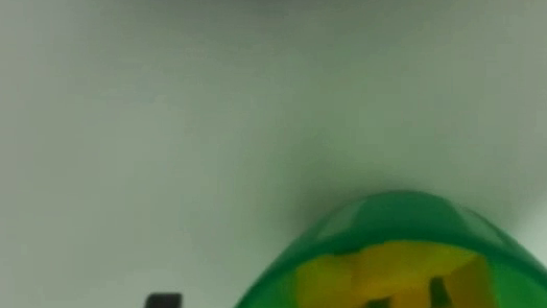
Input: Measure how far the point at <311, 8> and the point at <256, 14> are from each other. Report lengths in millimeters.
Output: 14 mm
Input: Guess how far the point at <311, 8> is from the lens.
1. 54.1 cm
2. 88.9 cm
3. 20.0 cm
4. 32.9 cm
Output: 3
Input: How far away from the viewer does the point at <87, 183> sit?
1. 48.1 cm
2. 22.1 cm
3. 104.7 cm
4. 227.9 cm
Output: 2
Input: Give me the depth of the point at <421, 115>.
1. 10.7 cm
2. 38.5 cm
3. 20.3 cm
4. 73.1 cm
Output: 3
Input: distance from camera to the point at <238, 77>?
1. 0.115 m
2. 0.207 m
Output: 2
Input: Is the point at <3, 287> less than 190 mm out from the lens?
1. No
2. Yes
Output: 1
